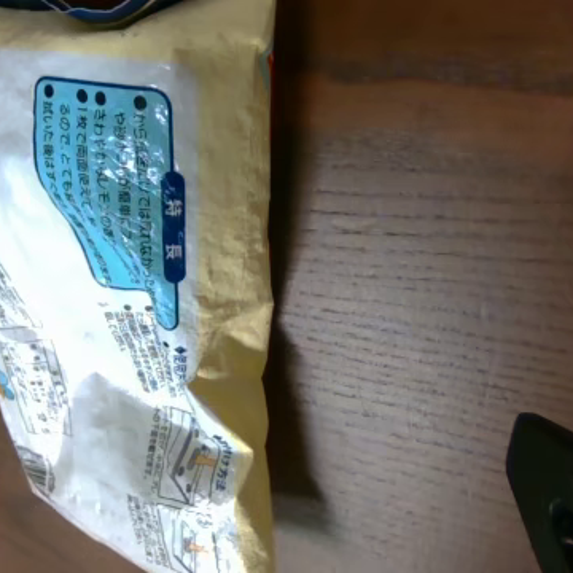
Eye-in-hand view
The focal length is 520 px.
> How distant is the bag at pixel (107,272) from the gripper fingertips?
roughly 6.3 cm
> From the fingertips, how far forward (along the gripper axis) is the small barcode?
roughly 8.5 cm
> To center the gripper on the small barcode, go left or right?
left
